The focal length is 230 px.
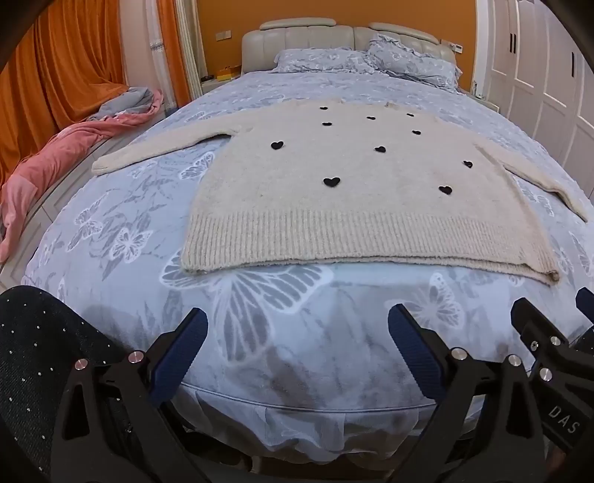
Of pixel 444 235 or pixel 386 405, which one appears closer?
pixel 386 405

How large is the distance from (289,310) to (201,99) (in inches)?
39.37

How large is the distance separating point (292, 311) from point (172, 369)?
0.352ft

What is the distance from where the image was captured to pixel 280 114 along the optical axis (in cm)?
44.8

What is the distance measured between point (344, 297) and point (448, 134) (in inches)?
17.95

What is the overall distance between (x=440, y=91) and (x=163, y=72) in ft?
6.643

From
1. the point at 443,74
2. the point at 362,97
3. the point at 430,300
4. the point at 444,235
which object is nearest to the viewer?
the point at 430,300

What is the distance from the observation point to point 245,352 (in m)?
0.148

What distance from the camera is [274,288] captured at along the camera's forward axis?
17.9 cm

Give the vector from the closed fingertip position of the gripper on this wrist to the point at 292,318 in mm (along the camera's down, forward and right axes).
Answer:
(22, 31, -2)

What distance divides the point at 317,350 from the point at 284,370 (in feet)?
0.088

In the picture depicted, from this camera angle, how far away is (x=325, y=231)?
211 mm

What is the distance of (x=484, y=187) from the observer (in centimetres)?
24.8

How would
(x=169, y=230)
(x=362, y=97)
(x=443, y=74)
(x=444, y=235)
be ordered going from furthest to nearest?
(x=443, y=74), (x=362, y=97), (x=169, y=230), (x=444, y=235)

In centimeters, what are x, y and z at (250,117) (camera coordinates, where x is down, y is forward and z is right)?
(-27.7, 45.2, -10.4)

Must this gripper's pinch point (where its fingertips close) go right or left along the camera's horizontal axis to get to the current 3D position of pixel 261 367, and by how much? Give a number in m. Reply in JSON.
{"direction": "left", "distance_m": 0.024}

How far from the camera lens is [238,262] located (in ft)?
0.639

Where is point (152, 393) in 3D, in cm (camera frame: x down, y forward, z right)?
(4.9, 5.1, -4.7)

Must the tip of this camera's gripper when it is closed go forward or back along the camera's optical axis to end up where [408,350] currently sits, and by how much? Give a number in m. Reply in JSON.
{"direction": "back", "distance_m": 0.048}

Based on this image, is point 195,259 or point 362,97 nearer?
point 195,259

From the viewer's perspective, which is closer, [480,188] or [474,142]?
[480,188]

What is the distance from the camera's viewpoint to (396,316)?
0.325 feet

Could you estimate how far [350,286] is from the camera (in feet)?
0.580

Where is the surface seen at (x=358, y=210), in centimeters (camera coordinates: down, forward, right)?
(-3.1, 22.5, 6.3)

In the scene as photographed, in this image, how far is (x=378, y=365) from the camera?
13.6 centimetres

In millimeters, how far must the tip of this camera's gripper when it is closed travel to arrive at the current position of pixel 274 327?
42

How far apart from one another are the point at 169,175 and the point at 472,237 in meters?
0.430
